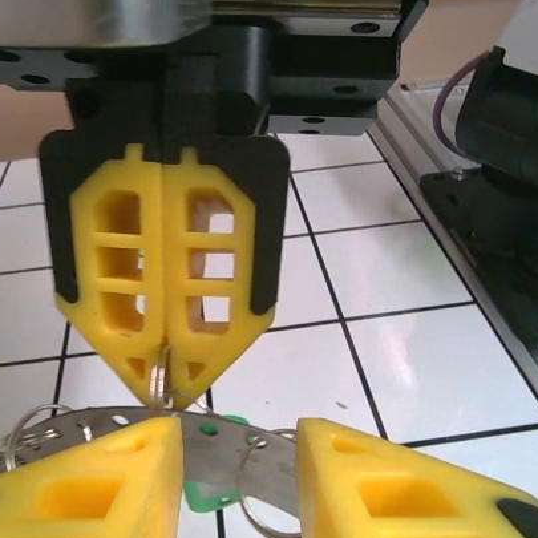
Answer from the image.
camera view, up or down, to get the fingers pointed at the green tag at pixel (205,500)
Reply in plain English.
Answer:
Camera frame says down.
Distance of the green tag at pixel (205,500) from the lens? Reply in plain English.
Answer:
Roughly 12.9 centimetres from the viewpoint.
